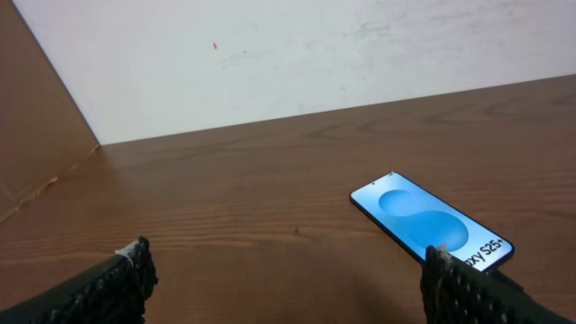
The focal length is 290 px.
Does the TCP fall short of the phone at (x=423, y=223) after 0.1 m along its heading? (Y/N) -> Y.
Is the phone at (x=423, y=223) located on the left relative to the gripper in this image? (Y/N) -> N.
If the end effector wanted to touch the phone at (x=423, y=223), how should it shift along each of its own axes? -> Right: 0.136 m, then down: 0.114 m, then forward: 0.168 m.
